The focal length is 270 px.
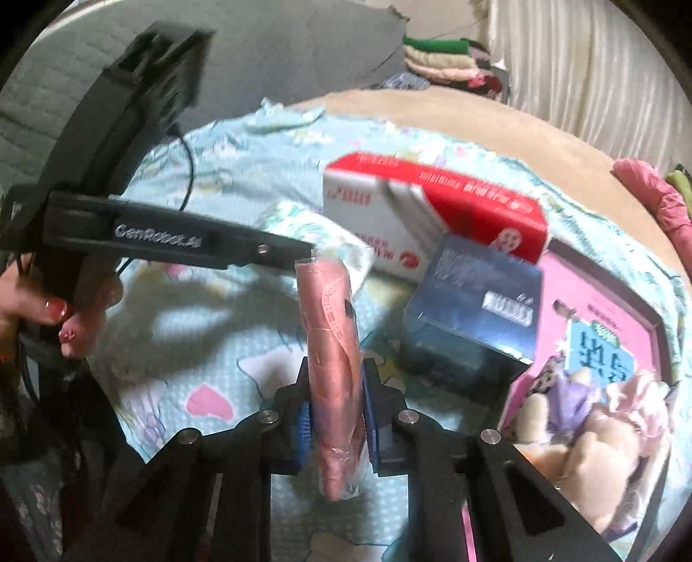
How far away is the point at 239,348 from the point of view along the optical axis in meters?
0.18

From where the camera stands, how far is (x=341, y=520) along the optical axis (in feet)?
0.36

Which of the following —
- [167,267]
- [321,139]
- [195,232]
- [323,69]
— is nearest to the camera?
[195,232]

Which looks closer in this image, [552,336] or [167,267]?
[552,336]

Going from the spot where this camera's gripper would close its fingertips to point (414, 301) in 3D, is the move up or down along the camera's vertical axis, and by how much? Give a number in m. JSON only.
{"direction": "up", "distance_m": 0.034}

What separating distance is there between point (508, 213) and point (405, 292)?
10.5cm

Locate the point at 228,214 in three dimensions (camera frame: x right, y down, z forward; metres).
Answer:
(-0.138, -0.099, 0.295)

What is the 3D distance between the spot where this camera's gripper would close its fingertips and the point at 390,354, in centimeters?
6.6

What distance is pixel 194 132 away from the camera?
49.0 centimetres

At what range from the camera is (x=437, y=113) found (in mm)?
632

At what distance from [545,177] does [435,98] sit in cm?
74.4

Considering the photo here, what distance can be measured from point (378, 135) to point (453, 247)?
1.401ft

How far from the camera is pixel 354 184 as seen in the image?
0.19 meters

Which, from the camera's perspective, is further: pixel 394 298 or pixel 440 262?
pixel 394 298

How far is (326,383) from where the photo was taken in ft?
0.30

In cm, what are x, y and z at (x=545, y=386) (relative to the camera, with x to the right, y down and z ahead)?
(11.8, 5.2, 11.5)

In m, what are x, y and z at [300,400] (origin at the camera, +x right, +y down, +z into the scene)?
(-0.014, 0.036, 0.088)

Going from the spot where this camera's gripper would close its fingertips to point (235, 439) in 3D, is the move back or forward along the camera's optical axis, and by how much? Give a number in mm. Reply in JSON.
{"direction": "back", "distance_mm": 65}

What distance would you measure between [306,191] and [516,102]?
2678 millimetres

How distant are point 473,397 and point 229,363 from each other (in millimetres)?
169

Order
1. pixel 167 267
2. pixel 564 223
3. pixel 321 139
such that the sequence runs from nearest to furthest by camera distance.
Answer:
1. pixel 167 267
2. pixel 564 223
3. pixel 321 139

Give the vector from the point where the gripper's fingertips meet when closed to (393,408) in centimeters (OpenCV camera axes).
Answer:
(1.6, 0.2, -4.5)

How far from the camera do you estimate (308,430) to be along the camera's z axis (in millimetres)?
77

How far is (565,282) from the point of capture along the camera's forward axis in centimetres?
20.2

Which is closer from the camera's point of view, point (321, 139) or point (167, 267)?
point (167, 267)

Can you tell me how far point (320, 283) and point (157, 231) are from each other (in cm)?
5.9

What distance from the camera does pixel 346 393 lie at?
91 mm
